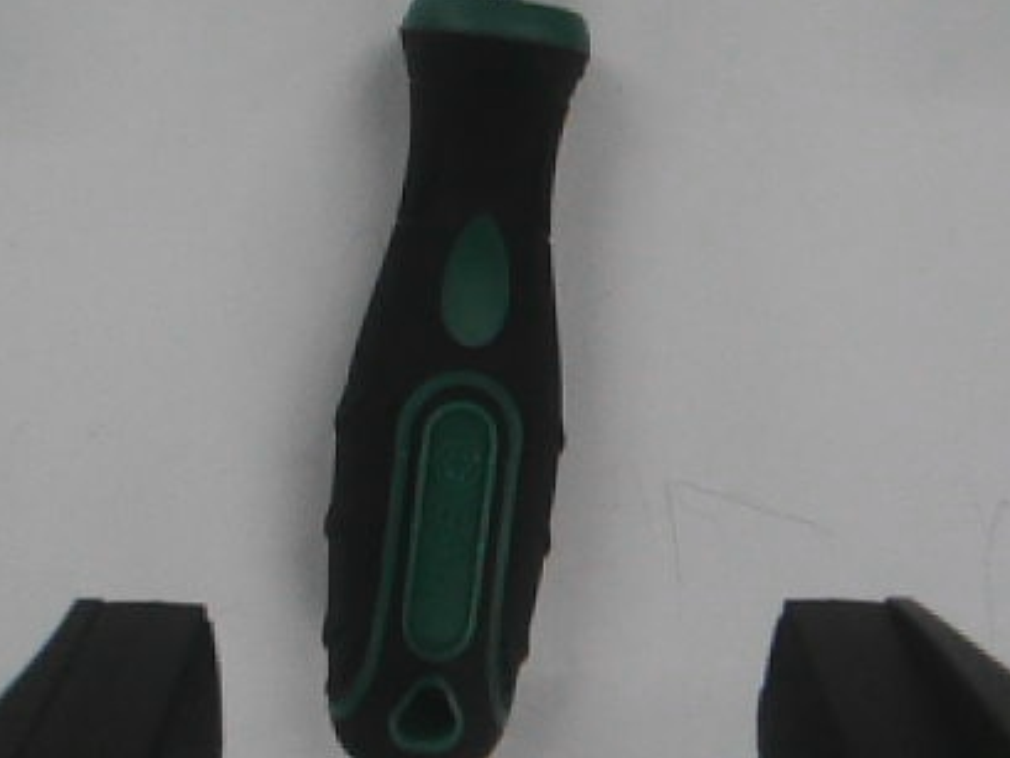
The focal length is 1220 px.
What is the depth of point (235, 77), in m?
0.19
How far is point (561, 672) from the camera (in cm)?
21.4
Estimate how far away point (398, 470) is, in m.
0.18
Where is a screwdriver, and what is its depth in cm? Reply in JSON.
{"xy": [450, 411], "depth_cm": 17.5}
